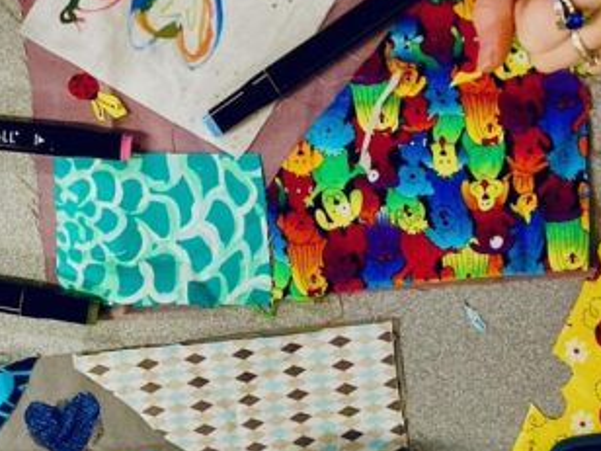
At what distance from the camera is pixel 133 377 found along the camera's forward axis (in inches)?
31.1

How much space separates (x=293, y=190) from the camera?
794 mm

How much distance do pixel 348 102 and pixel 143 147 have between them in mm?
141

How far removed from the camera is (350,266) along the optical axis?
0.79 metres

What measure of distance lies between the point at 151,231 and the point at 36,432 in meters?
0.16

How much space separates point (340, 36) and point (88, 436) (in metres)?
0.32

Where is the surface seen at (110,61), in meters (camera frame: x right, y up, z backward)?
(-0.13, 0.11, -0.78)

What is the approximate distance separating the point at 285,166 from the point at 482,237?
0.46 ft

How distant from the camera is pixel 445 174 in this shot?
2.60 ft

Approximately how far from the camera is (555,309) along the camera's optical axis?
811mm

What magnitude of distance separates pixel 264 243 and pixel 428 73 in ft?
0.51

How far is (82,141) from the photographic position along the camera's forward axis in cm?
77

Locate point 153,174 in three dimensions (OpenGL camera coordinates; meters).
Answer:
(-0.10, 0.03, -0.79)

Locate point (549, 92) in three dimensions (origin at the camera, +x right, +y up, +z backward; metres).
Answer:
(0.16, 0.09, -0.79)

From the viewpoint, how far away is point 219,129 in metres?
0.79

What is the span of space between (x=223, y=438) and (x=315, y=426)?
0.06 metres

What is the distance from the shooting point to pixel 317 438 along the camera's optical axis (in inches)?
31.4

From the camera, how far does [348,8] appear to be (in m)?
0.79
